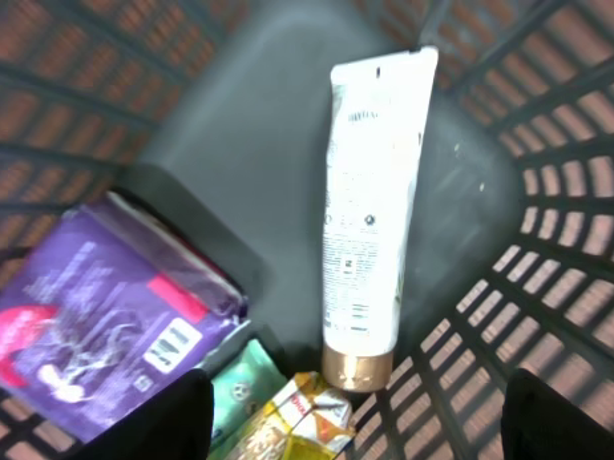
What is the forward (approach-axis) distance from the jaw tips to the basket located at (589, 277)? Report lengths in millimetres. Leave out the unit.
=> 107
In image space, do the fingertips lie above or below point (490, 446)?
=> Above
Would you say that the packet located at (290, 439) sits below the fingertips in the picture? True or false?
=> True
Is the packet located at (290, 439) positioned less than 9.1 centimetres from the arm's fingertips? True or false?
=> False
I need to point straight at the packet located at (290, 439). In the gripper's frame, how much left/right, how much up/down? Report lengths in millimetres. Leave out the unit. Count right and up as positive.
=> [-37, -160]
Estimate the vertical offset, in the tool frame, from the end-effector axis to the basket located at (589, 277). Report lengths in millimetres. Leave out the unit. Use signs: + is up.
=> -34
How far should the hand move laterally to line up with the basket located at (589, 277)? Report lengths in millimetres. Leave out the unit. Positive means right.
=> +115
